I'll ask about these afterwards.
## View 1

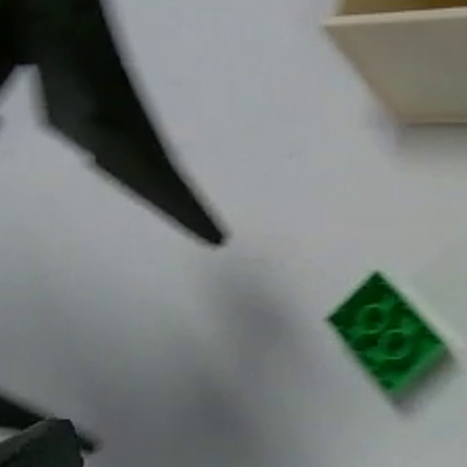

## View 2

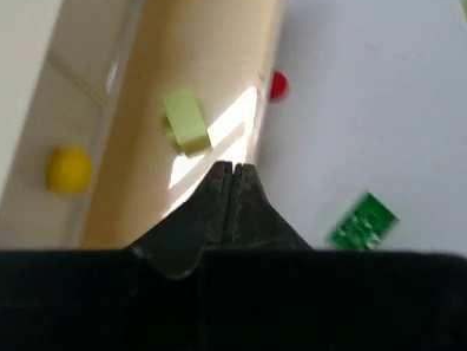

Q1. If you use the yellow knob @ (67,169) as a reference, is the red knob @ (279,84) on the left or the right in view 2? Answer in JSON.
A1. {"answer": "right"}

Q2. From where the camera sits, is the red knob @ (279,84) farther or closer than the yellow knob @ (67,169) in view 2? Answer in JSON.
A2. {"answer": "farther"}

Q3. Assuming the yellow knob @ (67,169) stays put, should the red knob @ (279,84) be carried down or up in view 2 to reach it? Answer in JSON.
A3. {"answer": "down"}

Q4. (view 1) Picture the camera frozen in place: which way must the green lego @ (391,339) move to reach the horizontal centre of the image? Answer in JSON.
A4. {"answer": "left"}

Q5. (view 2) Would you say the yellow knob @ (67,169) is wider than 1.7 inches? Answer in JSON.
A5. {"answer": false}

